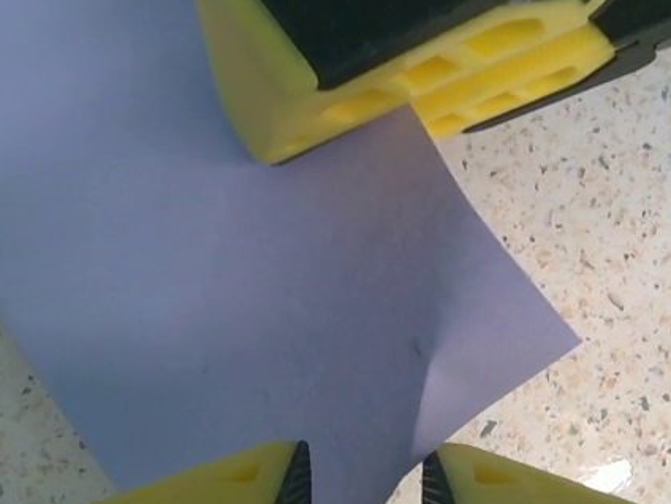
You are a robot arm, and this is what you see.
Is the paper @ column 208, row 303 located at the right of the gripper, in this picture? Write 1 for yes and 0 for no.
0
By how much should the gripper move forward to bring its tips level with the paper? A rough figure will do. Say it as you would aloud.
Sixty-four millimetres
